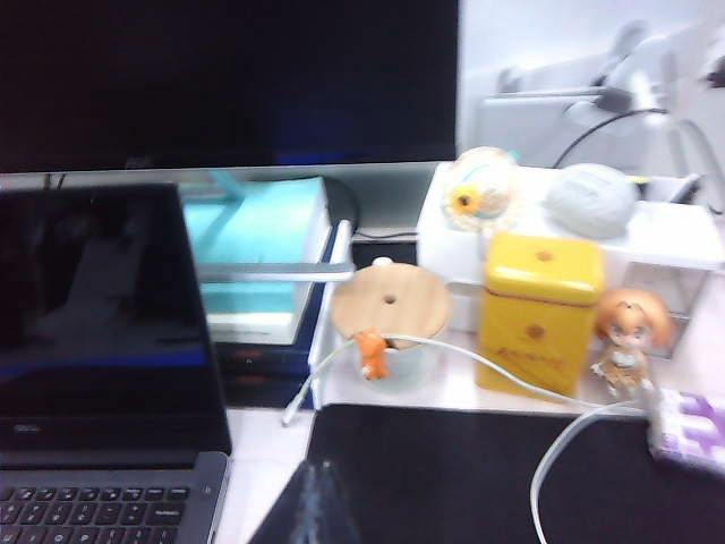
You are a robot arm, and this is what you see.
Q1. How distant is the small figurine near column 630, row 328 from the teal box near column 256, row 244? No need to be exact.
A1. Around 32 cm

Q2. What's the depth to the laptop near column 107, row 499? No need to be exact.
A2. Around 38 cm

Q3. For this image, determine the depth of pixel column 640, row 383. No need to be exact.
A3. Around 42 cm

